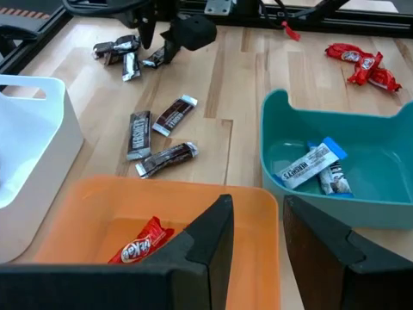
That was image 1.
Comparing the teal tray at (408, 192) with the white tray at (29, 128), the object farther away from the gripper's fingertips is the white tray.
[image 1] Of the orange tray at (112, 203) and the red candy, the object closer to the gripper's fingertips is the orange tray.
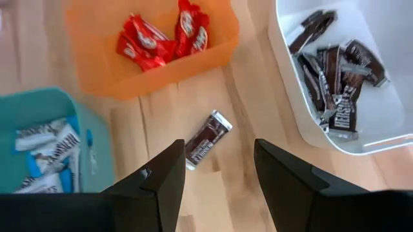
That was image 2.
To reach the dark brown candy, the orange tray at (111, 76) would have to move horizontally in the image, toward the right.
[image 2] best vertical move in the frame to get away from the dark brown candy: down
